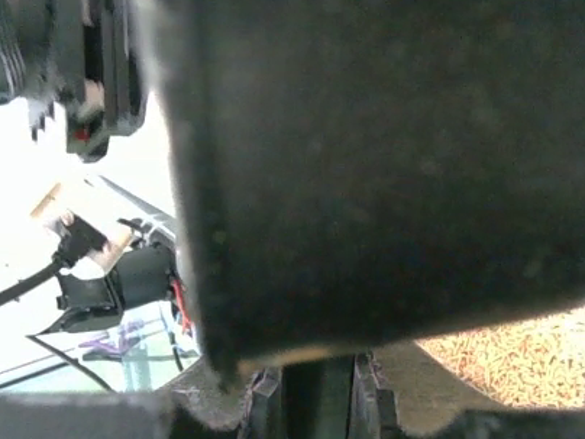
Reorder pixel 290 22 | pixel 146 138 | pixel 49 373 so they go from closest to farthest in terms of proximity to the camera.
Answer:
pixel 290 22 → pixel 146 138 → pixel 49 373

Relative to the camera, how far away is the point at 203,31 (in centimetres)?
4.3

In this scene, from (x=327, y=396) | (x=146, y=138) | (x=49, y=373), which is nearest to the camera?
(x=327, y=396)

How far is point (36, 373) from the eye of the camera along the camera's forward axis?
36.52 inches

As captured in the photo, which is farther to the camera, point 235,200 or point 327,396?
point 327,396

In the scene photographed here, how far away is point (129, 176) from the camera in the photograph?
70.9 cm

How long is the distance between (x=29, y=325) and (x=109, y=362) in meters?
0.445

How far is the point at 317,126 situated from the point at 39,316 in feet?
1.844

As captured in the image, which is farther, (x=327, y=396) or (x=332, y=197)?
(x=327, y=396)

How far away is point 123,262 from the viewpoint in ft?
2.011

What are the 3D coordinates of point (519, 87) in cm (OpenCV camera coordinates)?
(1.9, -1.1, 4.6)

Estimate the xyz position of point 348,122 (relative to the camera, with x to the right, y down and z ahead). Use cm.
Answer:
(0.5, -0.8, 4.7)

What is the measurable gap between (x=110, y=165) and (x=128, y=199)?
6.4cm

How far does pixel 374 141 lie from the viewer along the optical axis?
48mm

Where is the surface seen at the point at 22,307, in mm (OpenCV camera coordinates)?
(-247, 81, 532)

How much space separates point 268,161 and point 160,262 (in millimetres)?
600

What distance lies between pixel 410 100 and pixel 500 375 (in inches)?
11.23

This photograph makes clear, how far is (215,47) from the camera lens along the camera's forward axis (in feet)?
0.142

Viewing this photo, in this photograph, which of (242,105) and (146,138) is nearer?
(242,105)

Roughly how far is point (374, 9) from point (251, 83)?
11 mm

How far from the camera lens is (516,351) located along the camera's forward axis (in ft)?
0.931

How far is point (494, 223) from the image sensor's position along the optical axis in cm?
5.4

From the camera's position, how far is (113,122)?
0.250m
